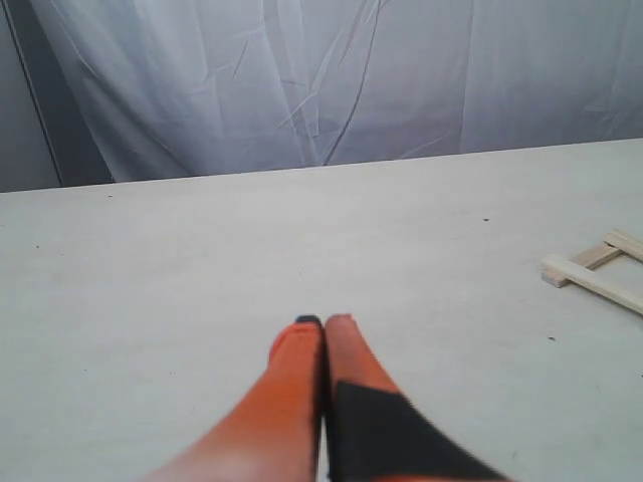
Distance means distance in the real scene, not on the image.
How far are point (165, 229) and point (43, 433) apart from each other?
0.266 m

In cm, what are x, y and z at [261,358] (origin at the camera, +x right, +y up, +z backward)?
(-4.4, -10.7, -37.8)

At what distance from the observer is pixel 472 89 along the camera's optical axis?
808mm

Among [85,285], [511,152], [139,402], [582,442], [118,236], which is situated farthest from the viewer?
[511,152]

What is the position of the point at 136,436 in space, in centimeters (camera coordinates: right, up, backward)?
(-11.8, -14.1, -32.2)

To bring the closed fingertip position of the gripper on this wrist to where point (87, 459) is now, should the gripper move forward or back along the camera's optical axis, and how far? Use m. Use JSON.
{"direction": "forward", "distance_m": 0.189}

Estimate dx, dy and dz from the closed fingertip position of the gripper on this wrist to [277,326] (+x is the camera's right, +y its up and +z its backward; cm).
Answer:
(-3.6, -5.8, -28.9)

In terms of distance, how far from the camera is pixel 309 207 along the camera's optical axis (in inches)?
23.39

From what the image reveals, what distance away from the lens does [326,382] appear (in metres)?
0.100

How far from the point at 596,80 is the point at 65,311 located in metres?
0.827

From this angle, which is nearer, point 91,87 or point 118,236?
point 118,236

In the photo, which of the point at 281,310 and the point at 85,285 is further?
the point at 85,285

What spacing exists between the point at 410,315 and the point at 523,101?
1.828ft

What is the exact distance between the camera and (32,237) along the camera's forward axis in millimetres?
556

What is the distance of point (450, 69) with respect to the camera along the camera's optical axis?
789 millimetres

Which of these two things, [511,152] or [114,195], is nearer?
[114,195]

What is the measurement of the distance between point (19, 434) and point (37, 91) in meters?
0.823

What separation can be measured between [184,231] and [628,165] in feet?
1.907

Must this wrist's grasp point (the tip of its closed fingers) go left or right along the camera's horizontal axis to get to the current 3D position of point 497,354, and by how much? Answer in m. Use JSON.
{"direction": "right", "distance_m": 0.131}

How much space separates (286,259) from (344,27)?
1.383ft

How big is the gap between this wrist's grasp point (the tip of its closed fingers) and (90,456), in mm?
266

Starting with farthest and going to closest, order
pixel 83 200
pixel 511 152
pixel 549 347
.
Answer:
pixel 511 152 > pixel 83 200 > pixel 549 347

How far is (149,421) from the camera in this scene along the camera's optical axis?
0.332 m

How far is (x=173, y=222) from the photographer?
57.4cm

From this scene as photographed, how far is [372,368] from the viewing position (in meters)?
0.091

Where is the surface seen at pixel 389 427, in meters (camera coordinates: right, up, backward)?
(0.010, -0.030, -0.072)

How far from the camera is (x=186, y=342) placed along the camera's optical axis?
0.397 m
